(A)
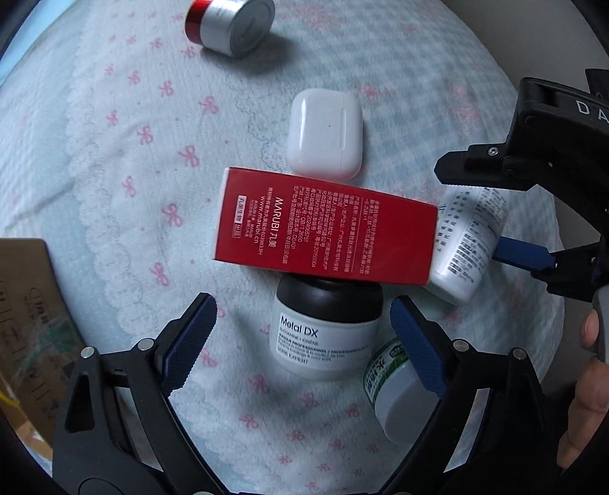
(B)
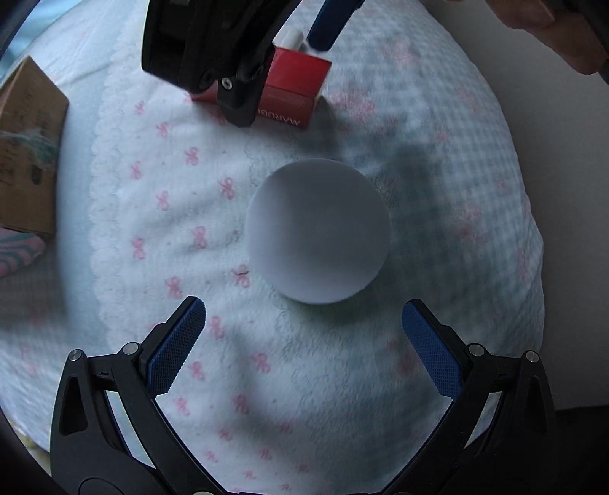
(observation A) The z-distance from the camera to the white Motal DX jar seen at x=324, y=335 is 0.09 m.
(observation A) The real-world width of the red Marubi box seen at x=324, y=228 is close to 0.04 m.
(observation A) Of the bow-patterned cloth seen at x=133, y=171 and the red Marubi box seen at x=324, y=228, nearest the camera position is the red Marubi box.
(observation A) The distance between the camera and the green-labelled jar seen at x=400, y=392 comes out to 0.09 m.
